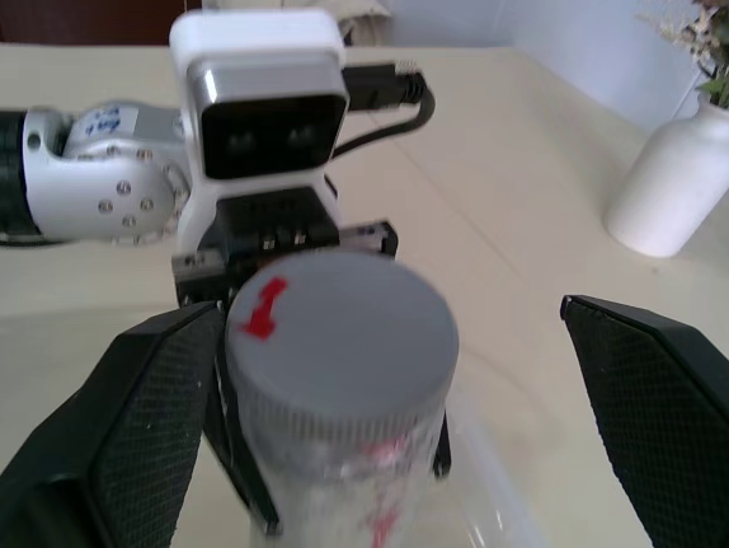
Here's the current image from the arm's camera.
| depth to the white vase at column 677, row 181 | 45.0 centimetres |
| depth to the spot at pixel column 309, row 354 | 10.0 centimetres |
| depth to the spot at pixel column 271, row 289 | 11.3 centimetres |
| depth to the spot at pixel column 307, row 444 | 9.6 centimetres |
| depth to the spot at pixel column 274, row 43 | 13.3 centimetres |
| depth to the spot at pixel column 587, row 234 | 49.7 centimetres |
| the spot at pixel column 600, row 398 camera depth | 9.1 centimetres |
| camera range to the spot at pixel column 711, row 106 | 42.6 centimetres |
